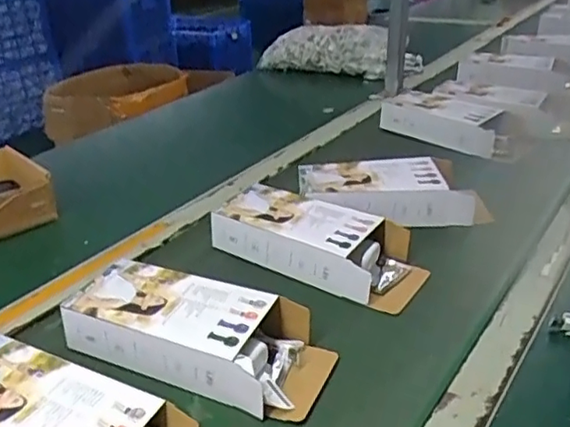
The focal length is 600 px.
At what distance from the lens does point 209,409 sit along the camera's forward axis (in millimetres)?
531

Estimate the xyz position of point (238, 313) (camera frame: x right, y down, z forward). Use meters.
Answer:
(-0.044, 0.094, 0.564)

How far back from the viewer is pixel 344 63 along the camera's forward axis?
1.410 m

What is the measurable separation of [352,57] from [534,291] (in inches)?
34.63

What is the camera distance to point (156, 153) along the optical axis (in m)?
1.587

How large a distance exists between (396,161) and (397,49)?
1.649 feet

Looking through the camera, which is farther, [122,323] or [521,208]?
[521,208]

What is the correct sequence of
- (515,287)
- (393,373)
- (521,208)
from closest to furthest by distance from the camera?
(393,373) < (515,287) < (521,208)

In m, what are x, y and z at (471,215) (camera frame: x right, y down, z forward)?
(0.243, 0.003, 0.785)

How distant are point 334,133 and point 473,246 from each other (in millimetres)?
398

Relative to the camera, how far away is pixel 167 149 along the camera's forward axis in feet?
5.200

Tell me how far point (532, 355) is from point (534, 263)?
162 millimetres

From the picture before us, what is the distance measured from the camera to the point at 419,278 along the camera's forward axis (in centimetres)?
69.0

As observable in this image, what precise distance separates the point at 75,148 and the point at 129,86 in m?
1.202

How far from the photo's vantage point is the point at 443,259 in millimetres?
757

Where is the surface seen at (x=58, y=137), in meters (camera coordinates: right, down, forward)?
(-0.903, -0.303, 2.402)

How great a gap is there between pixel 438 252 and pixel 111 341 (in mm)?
408

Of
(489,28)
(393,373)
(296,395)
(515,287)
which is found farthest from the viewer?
(489,28)

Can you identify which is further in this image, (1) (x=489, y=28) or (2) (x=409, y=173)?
(1) (x=489, y=28)

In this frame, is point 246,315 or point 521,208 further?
point 521,208

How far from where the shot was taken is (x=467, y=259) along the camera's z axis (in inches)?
30.21

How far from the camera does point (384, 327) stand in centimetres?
64.7

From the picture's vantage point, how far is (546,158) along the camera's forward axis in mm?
853
